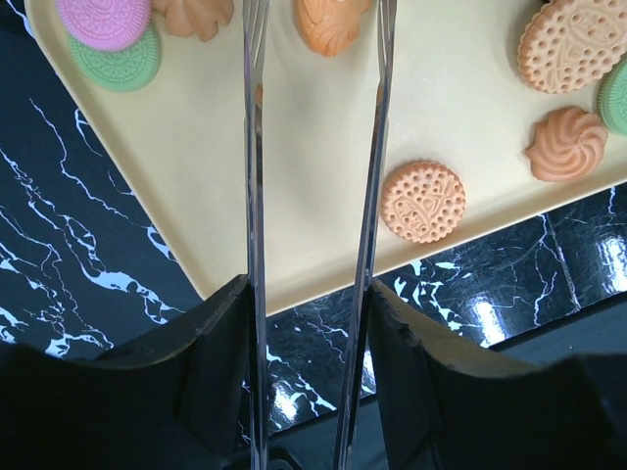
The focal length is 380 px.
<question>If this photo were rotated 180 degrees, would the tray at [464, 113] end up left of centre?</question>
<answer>yes</answer>
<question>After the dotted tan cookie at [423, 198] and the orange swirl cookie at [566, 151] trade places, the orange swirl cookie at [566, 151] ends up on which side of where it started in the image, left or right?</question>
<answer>left</answer>
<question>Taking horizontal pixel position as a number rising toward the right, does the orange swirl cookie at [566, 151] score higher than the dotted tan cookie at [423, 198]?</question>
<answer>yes</answer>
